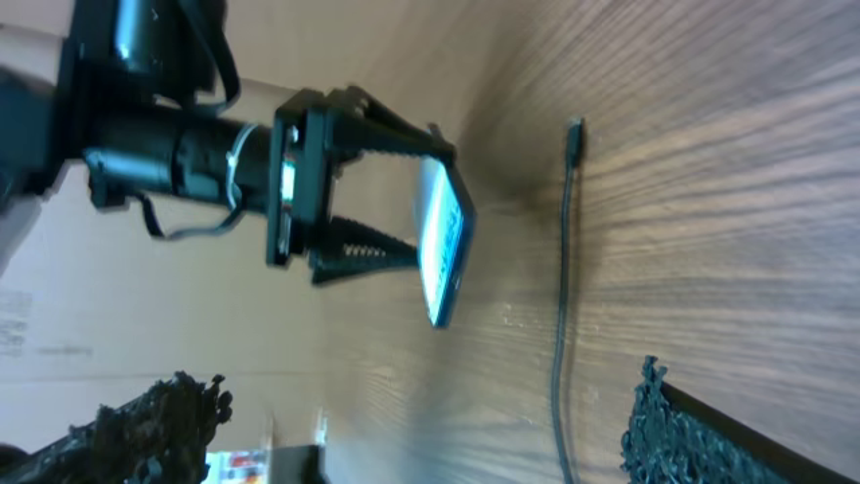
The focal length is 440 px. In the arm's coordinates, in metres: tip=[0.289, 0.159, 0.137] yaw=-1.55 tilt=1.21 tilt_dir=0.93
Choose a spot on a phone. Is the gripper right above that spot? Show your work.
Phone: pixel (444, 202)
Where the gripper would land: (798, 371)
Offset right in the picture ≈ -0.118 m
Offset up in the picture ≈ 0.082 m
Picture right, in the arm's axes = (cos(yaw), sin(yaw)) = (cos(-1.55), sin(-1.55)) = (0.021, -1.000)
Picture up, in the arm's axes = (-sin(yaw), cos(yaw)) = (1.000, 0.021)
Move = offset right × picture right + offset up × picture up = -0.118 × (0.021, -1.000) + 0.082 × (1.000, 0.021) = (0.080, 0.120) m
Goal = tip + move = (0.289, 0.159) + (0.080, 0.120) = (0.369, 0.279) m
Distance to move = √(0.080² + 0.120²) = 0.144 m
Lined up (within 0.02 m)? 0.144 ≥ 0.02, so no
